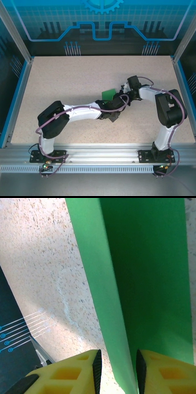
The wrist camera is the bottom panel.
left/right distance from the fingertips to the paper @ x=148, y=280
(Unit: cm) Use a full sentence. The lateral offset of the paper @ x=148, y=280 from the gripper fingertips is 1.5 cm to the right.
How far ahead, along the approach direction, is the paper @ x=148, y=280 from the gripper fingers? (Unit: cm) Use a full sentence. Counting only the direction the gripper points, the paper @ x=148, y=280 is ahead of the jaw tips by 0.8 cm.
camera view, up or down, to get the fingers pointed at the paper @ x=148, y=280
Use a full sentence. For pointing at the paper @ x=148, y=280, the required shift in the wrist image is up.
